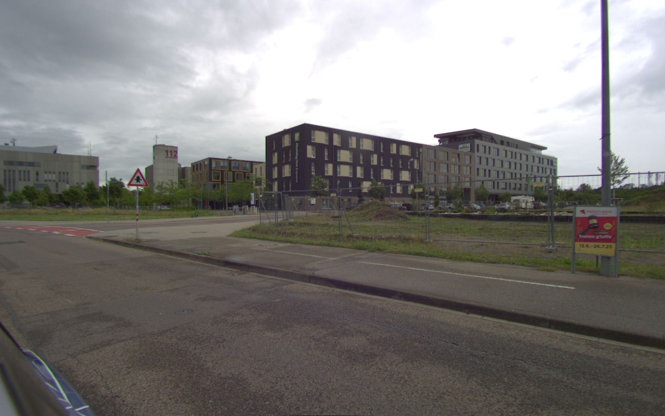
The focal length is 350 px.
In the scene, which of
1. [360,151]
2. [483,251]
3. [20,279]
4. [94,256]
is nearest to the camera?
[20,279]

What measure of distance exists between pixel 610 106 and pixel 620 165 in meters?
34.8

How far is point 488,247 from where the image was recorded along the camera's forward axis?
36.3 feet

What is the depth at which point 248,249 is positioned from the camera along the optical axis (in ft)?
39.2

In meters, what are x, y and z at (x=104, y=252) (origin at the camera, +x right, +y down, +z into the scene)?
(-8.34, 1.66, 12.91)

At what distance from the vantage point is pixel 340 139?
232ft

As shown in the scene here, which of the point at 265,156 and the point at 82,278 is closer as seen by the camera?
the point at 82,278

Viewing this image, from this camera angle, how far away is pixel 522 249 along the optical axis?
1049cm

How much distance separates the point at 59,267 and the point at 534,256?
41.7 ft

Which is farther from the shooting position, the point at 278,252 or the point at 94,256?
the point at 94,256

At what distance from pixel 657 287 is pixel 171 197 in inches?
2524

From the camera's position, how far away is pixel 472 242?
13.0 metres

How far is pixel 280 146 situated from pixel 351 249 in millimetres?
63959

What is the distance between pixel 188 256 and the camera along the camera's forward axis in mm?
10494

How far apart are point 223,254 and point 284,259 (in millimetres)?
2221

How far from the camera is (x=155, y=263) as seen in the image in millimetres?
10120

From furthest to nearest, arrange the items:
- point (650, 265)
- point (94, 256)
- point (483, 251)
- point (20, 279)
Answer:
point (94, 256), point (483, 251), point (20, 279), point (650, 265)

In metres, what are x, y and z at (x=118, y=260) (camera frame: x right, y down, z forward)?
(-6.51, 1.61, 10.78)

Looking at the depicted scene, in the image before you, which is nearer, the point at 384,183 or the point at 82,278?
the point at 82,278

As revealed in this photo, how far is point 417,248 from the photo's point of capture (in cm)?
1072

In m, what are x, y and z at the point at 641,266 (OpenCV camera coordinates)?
(6.72, 1.23, 7.39)

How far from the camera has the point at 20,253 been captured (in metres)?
13.2

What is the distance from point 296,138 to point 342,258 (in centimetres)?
5982
